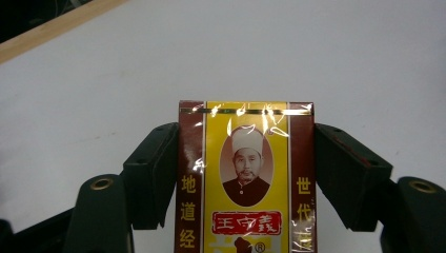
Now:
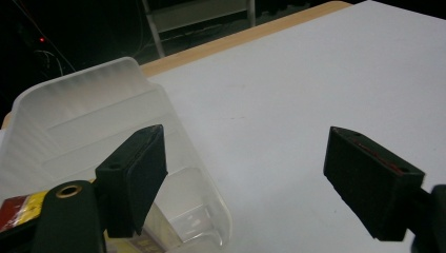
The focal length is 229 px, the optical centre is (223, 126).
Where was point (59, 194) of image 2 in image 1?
on the gripper
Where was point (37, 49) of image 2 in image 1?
out of view
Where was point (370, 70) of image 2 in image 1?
[309, 21]
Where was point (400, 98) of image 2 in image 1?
[349, 65]
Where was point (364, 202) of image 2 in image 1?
on the gripper
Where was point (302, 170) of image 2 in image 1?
hidden
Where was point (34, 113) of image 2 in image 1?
out of view
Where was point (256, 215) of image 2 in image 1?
out of view
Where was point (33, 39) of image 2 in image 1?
out of view
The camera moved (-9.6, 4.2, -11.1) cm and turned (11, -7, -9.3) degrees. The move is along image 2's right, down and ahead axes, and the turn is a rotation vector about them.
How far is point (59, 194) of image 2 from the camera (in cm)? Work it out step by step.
Same point in image 1: it moves with the camera, so can't triangulate
Depth by eye: about 6.2 cm
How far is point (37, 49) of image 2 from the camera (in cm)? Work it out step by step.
Same point in image 1: out of view, so can't triangulate
Depth by eye: about 136.2 cm
